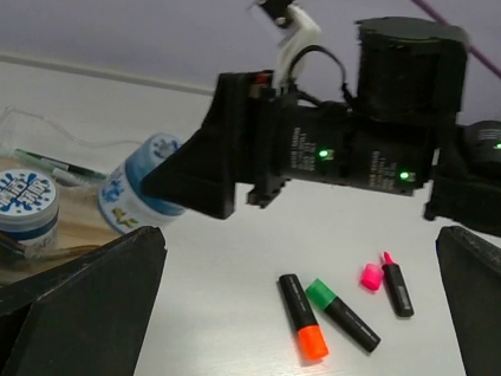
How far does the orange marker sit from the gripper fingertips?
14.8 inches
